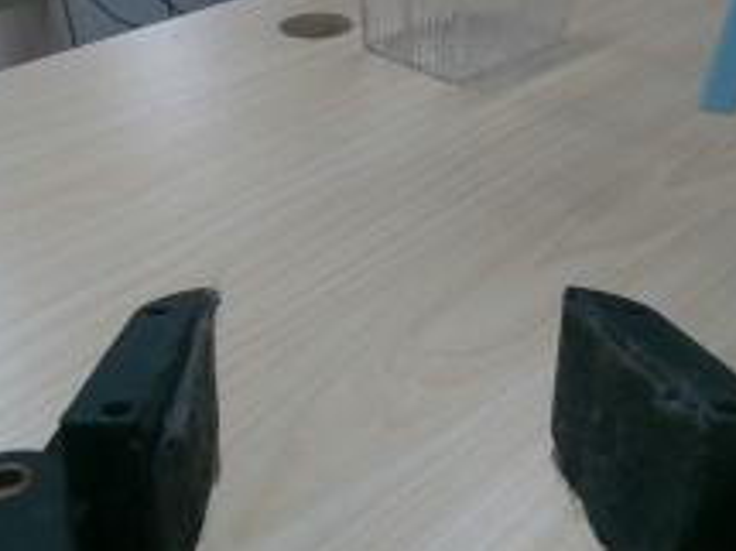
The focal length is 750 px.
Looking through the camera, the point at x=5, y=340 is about 25.0 centimetres away.
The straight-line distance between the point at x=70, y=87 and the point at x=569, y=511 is 35.3 centimetres.
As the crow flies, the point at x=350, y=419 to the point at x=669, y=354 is 15.2 centimetres.
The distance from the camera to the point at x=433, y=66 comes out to 42.1 centimetres.
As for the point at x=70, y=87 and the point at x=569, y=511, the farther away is the point at x=70, y=87.
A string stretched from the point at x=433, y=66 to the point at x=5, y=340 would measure 27.3 centimetres.
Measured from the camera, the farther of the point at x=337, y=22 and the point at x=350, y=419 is the point at x=337, y=22.
